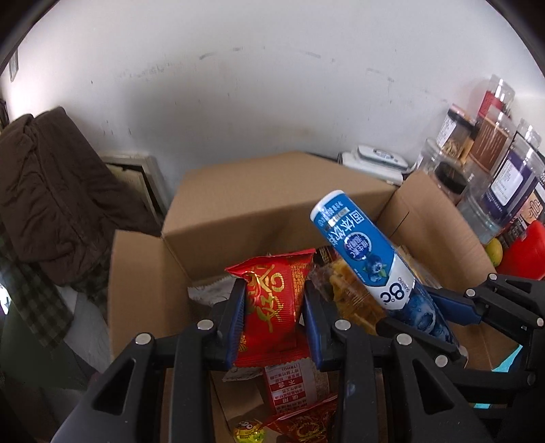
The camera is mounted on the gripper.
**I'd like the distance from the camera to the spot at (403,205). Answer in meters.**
0.190

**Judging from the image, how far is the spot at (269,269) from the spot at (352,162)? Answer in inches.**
11.6

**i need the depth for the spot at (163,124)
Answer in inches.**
16.9

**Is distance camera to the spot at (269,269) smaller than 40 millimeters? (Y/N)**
N.

